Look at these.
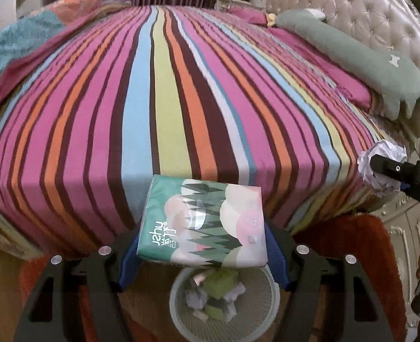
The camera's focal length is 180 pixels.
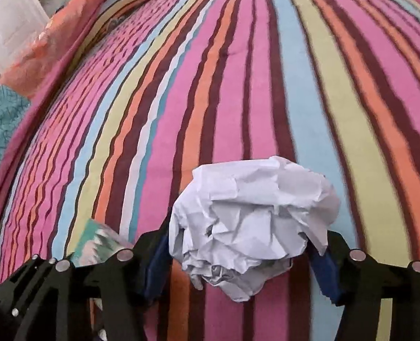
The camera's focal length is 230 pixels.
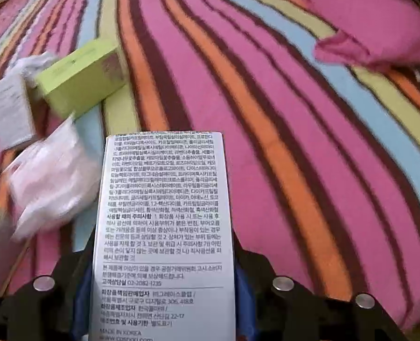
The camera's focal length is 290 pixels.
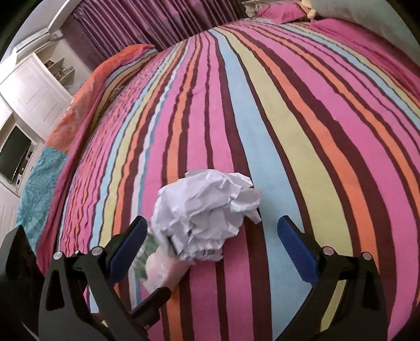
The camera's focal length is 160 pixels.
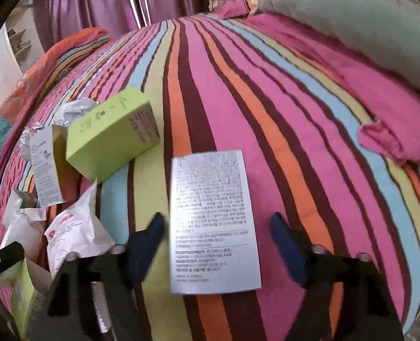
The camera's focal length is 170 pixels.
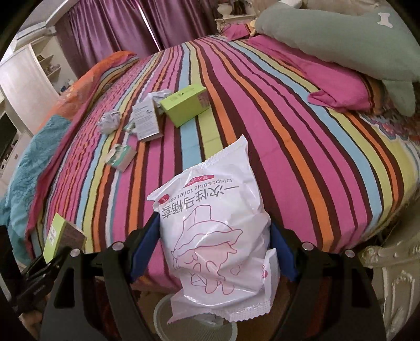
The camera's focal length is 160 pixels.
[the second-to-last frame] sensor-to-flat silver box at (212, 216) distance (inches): 3.7
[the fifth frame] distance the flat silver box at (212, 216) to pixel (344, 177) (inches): 4.7
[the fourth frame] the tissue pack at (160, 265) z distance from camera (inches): 4.4
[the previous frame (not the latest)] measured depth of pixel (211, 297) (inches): 3.6
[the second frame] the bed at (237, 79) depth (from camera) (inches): 9.4
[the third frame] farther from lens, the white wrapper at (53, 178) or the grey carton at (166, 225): white wrapper
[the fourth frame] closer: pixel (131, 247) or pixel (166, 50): pixel (131, 247)
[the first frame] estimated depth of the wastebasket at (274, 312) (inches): 12.0
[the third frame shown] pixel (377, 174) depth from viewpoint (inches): 7.6
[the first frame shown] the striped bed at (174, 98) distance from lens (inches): 8.4
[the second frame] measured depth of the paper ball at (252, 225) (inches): 3.3
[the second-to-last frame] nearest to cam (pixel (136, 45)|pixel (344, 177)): pixel (344, 177)
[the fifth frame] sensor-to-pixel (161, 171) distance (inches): 5.9
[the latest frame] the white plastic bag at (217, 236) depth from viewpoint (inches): 3.3
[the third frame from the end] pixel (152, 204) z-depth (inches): 7.2
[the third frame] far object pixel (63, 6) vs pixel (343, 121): pixel (63, 6)
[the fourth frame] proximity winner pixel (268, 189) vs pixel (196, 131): pixel (268, 189)
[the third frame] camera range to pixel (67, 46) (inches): 15.7
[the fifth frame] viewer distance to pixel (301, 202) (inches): 4.6
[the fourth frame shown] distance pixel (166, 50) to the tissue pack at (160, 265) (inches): 52.2
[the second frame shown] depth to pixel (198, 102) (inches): 9.5
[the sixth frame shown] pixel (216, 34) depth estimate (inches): 40.1
